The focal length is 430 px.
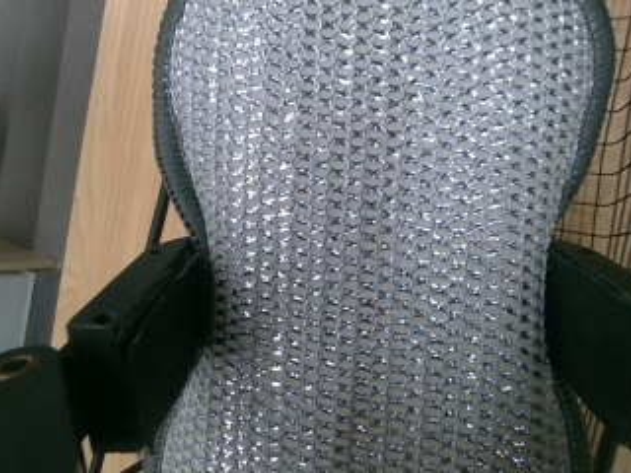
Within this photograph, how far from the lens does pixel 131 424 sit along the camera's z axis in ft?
0.21

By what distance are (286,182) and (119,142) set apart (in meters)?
0.28

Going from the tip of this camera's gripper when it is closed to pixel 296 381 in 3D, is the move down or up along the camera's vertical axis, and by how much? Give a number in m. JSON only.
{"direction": "down", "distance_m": 0.022}

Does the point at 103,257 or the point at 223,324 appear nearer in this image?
the point at 223,324

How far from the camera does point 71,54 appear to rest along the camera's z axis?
119.6 centimetres

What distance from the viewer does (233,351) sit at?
3.48 inches

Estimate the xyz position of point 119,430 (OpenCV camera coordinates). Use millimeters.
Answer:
(-30, 30, 65)

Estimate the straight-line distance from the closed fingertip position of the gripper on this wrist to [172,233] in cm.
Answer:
21.3

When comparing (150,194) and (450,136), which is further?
(150,194)

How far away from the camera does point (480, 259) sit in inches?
3.29

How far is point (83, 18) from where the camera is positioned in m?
1.17

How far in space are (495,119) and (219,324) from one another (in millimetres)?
68

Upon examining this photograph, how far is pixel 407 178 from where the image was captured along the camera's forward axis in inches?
3.29

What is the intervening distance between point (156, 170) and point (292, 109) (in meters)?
0.25

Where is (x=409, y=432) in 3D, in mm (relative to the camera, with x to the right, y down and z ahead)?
(19, 40, 86)

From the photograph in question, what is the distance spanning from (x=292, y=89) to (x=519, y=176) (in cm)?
4.7

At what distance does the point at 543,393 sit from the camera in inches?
3.38

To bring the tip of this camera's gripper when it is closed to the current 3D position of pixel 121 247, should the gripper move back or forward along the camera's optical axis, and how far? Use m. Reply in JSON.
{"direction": "forward", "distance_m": 0.208}

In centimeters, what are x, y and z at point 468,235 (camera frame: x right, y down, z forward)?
(3.0, 0.0, 8.3)

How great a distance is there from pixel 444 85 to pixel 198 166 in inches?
2.02

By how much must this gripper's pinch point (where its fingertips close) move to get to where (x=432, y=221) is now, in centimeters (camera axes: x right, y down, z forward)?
(1.3, -1.0, -3.0)

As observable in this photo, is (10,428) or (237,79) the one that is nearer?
(10,428)

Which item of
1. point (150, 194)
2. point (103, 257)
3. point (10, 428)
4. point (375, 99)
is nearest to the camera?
point (10, 428)

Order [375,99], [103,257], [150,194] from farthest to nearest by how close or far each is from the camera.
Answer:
[103,257]
[150,194]
[375,99]

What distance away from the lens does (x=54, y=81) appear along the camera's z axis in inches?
48.51

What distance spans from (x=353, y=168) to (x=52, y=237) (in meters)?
1.39

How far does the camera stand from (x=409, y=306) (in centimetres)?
8.5
